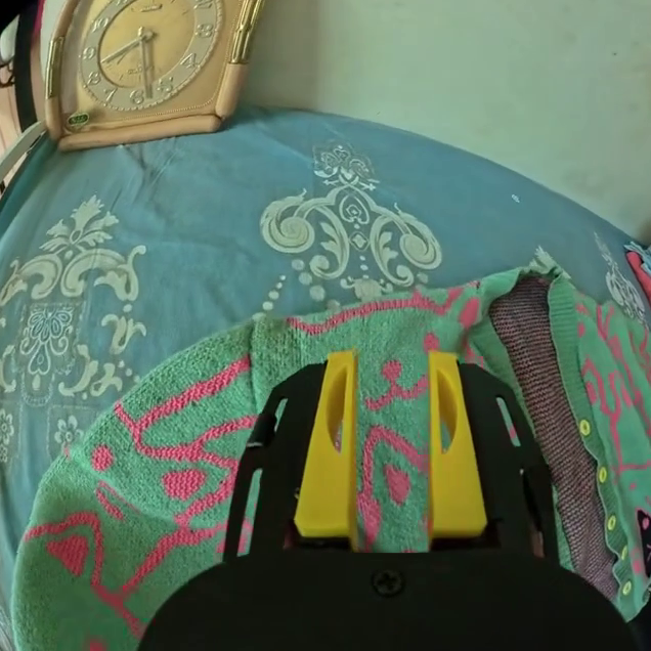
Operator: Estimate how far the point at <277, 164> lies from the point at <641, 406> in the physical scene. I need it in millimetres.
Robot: 780
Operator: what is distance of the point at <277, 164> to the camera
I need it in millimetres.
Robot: 425
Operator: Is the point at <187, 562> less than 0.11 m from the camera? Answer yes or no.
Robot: No
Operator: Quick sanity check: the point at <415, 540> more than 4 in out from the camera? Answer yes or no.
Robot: Yes
